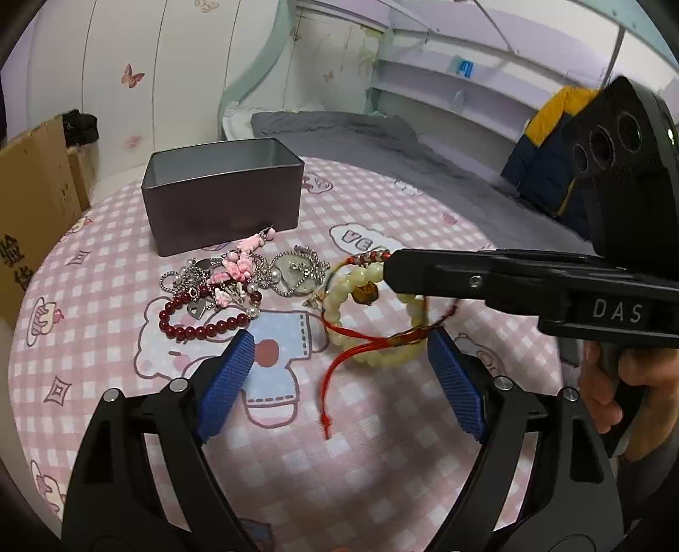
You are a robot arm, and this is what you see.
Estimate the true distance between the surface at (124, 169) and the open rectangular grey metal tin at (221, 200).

approximately 52.1 inches

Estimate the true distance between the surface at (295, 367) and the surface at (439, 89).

approximately 70.6 inches

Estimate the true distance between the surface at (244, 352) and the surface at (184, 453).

approximately 2.4 inches

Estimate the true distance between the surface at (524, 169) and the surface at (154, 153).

approximately 53.7 inches

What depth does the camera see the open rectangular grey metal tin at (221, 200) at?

approximately 7.6 inches

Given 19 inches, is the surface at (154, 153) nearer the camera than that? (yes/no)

yes

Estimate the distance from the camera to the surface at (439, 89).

approximately 52.7 inches

